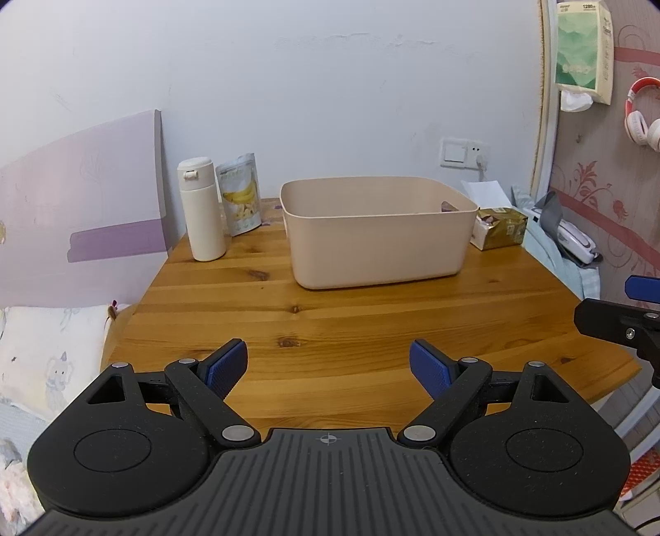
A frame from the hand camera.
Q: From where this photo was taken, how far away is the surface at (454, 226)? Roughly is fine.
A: Somewhere near 16 inches.
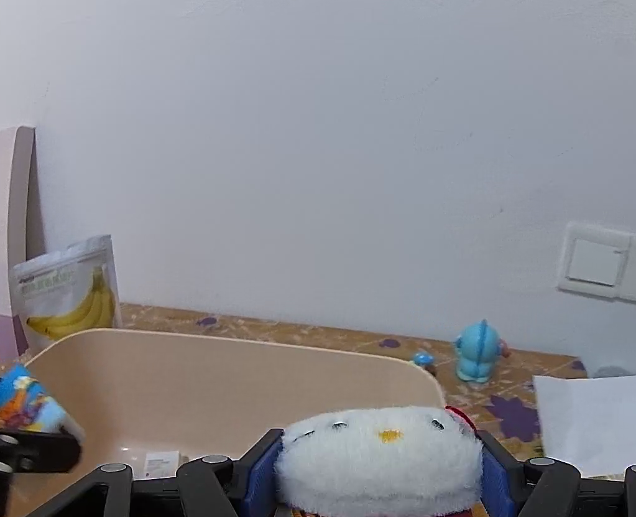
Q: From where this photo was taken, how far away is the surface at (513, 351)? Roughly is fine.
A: Somewhere near 21 inches.
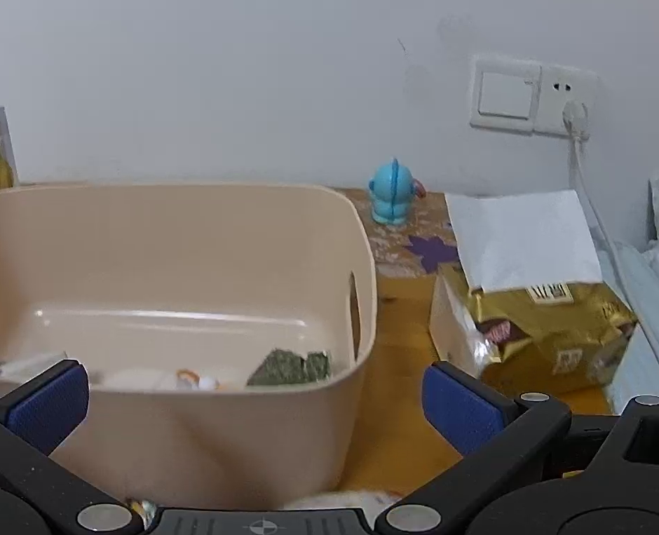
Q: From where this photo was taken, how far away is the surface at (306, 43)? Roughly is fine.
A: Somewhere near 22 inches.
